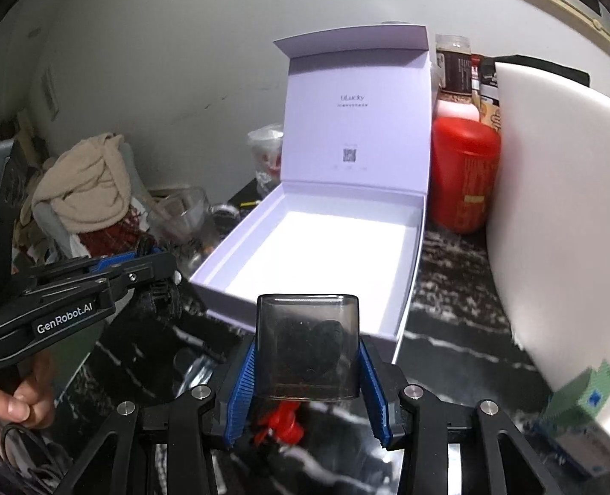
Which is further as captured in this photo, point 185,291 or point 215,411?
point 185,291

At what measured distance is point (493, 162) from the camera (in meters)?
0.258

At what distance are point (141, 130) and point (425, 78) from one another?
101.8cm

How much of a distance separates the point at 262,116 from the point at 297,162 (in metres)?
0.319

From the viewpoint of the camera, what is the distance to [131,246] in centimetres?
78.7

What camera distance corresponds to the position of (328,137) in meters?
0.365

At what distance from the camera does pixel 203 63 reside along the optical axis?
56.5 cm

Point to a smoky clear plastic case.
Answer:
(307,347)

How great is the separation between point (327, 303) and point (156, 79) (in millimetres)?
959

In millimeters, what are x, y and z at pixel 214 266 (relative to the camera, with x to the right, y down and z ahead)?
(-109, 21, 302)

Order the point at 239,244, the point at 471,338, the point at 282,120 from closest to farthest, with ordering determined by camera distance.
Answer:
the point at 471,338 → the point at 239,244 → the point at 282,120

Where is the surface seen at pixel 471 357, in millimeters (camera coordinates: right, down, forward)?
(163, 104, 202)

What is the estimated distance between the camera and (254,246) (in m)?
0.371

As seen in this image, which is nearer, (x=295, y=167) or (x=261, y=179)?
(x=295, y=167)

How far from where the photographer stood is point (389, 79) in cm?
30.6

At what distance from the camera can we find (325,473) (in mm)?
151

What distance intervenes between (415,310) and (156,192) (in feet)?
3.794

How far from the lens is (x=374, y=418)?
69 millimetres
